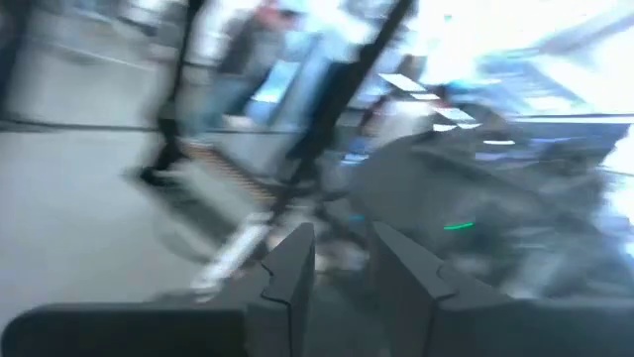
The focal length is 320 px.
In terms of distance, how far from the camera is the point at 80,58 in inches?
134.43

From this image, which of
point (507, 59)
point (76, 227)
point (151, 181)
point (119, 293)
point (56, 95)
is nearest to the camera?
point (151, 181)

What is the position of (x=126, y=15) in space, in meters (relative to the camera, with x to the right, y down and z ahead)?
(-2.261, -1.973, 3.832)

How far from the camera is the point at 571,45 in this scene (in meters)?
2.569

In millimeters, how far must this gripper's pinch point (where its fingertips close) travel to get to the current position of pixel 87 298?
1469

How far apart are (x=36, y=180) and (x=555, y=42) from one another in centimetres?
371.9

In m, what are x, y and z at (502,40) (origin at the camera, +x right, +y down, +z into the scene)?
(1.669, -1.244, 2.846)

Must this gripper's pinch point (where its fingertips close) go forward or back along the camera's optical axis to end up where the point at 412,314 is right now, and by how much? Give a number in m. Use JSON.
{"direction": "back", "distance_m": 0.037}

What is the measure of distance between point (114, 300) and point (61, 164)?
1.016 meters

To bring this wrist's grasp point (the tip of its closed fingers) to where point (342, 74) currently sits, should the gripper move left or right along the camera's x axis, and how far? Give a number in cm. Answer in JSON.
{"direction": "right", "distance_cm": 3.1}

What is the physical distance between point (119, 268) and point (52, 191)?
57.8 cm

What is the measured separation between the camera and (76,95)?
2.629 meters

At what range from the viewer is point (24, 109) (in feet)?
6.638

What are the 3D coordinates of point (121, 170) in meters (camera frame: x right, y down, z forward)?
(-1.252, -0.066, 2.073)

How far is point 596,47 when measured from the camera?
8.051 feet

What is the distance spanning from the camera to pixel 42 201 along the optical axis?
4.935ft

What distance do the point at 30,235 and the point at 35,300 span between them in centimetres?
34.6

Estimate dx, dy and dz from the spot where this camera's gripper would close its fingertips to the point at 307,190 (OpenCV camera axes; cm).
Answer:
(-2.3, -0.1, 42.1)

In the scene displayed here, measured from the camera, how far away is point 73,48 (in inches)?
134.36

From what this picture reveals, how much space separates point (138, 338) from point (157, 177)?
2.118ft

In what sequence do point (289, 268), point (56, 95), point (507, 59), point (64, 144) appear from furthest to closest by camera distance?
point (507, 59) → point (56, 95) → point (64, 144) → point (289, 268)

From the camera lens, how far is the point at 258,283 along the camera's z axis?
6.4 centimetres

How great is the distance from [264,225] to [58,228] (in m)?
1.382

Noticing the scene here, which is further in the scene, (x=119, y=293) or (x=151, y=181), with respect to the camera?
(x=119, y=293)

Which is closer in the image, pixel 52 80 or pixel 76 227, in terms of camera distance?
pixel 76 227

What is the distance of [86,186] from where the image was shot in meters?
1.760

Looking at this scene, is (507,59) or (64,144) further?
(507,59)
